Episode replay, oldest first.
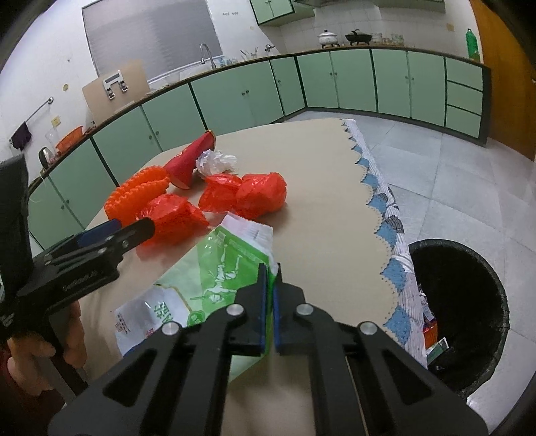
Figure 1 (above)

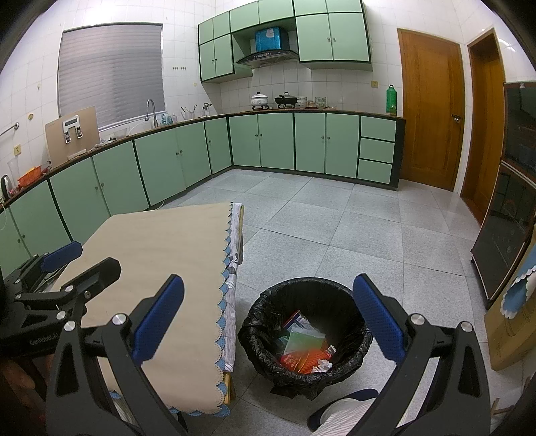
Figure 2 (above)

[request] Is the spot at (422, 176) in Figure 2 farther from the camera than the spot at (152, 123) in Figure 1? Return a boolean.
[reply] True
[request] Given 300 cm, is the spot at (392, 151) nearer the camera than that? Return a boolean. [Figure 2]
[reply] True
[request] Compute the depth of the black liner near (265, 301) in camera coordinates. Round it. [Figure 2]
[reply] 56 cm.
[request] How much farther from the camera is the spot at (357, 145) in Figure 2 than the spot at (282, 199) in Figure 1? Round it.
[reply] 165 cm.
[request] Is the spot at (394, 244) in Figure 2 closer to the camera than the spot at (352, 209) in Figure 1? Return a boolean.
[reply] False
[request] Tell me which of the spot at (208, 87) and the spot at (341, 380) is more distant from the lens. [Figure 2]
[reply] The spot at (208, 87).
